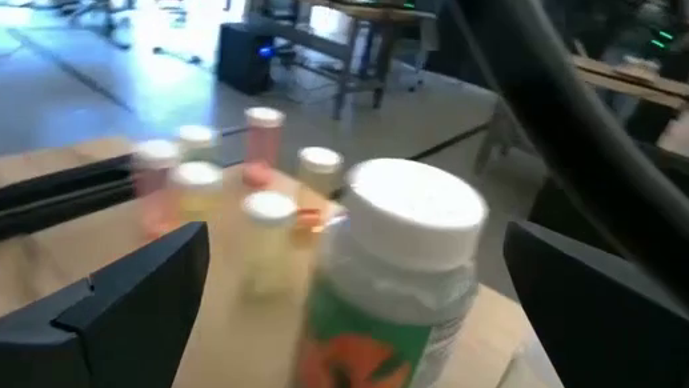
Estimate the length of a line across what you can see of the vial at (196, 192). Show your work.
True size: about 2.3 cm
Opposite edges: (176, 192), (219, 192)
Size in the image = 219 - 176 = 43 px
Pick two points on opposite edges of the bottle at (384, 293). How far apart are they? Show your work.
True size: about 5.5 cm
Opposite edges: (314, 277), (465, 313)
Size in the image = sqrt((465 - 314)^2 + (313 - 277)^2) = 155 px
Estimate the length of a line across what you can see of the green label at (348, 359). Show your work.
True size: about 4.4 cm
Opposite edges: (301, 340), (408, 385)
Size in the image = sqrt((408 - 301)^2 + (385 - 340)^2) = 116 px
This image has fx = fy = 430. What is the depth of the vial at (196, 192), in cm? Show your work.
Depth = focal length * true size / size in the image = 430 * 2.3 / 43 = 23.0 cm
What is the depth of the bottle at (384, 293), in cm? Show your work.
Depth = focal length * true size / size in the image = 430 * 5.5 / 155 = 15.3 cm
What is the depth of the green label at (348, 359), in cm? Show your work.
Depth = focal length * true size / size in the image = 430 * 4.4 / 116 = 16.3 cm
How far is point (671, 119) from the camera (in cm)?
260.4
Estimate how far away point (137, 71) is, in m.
3.403
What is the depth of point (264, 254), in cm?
23.5
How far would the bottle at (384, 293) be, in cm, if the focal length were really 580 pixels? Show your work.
Depth = focal length * true size / size in the image = 580 * 5.5 / 155 = 20.6 cm
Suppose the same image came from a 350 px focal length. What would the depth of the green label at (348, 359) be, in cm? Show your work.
Depth = focal length * true size / size in the image = 350 * 4.4 / 116 = 13.3 cm
